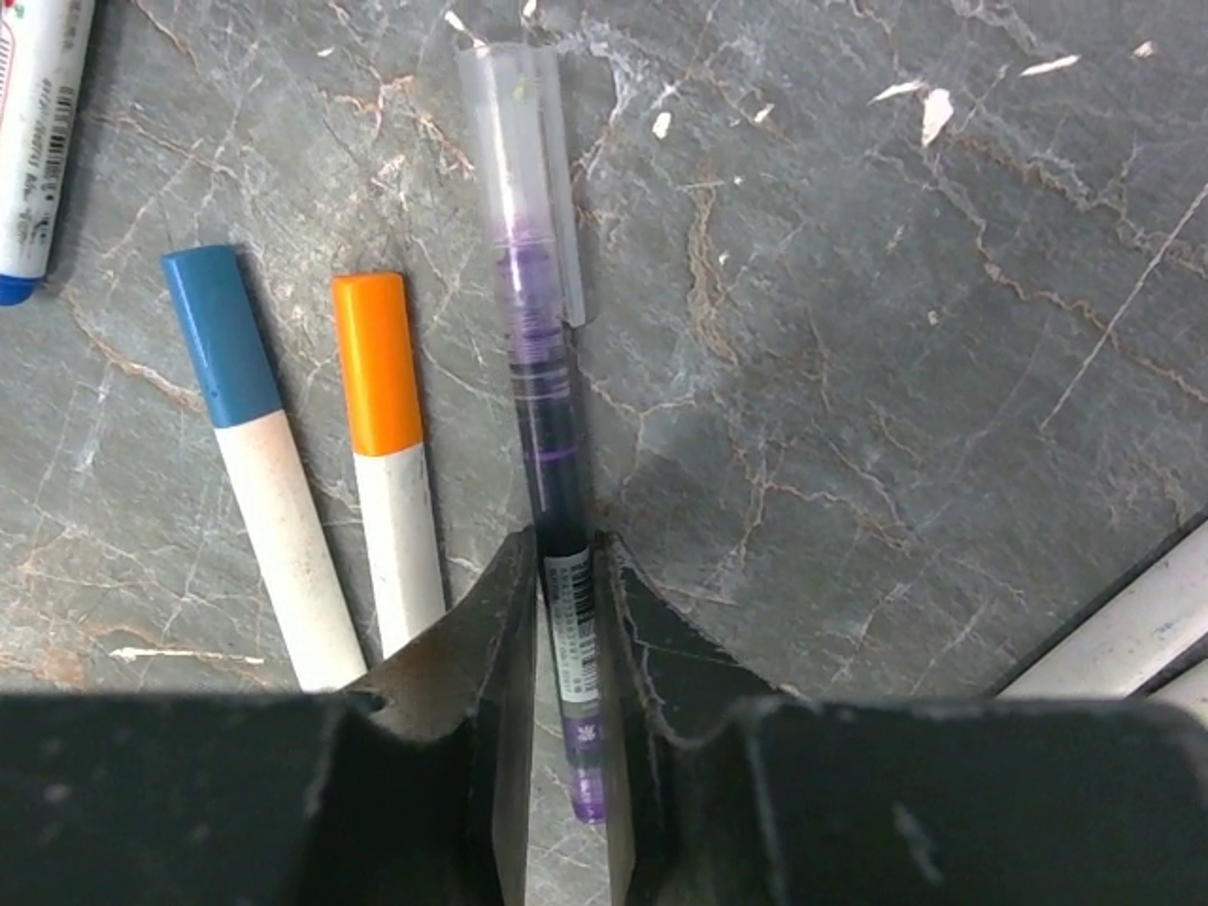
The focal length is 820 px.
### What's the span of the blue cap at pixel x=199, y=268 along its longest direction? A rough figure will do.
3 cm

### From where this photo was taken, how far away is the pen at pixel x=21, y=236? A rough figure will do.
14 cm

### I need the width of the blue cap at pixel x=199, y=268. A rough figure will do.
1 cm

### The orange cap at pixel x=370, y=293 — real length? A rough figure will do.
3 cm

